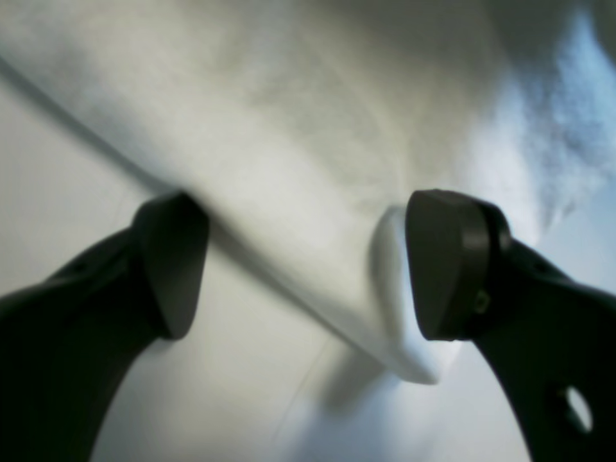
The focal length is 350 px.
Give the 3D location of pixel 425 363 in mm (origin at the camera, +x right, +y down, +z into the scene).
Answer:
(43, 48, 126)

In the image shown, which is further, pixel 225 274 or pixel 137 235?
pixel 225 274

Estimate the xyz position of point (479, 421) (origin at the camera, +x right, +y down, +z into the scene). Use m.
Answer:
(0.069, 0.077, 0.137)

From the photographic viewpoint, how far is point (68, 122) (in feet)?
0.33

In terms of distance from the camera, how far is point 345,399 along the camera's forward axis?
125mm

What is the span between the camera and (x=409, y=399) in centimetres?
13.0

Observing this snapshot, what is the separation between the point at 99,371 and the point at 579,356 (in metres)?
0.09

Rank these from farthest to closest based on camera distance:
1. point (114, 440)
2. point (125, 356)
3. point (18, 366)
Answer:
1. point (114, 440)
2. point (125, 356)
3. point (18, 366)

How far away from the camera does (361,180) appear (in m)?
0.12

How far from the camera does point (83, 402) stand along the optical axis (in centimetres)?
6.8

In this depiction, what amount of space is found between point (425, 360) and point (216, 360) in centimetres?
7.4

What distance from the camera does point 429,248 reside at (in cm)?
8.8

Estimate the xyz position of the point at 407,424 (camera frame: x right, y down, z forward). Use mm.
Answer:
(38, 74, 130)

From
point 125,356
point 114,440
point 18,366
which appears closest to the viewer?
point 18,366

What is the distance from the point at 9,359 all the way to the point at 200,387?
0.07 meters

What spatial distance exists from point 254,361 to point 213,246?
0.134 feet

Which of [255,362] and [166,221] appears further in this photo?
[255,362]

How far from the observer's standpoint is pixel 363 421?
0.13m

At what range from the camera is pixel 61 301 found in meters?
0.06

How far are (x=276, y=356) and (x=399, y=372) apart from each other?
1.82 inches

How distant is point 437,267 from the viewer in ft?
0.27

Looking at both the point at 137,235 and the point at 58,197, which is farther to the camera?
the point at 58,197

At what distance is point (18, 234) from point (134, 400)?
0.06m
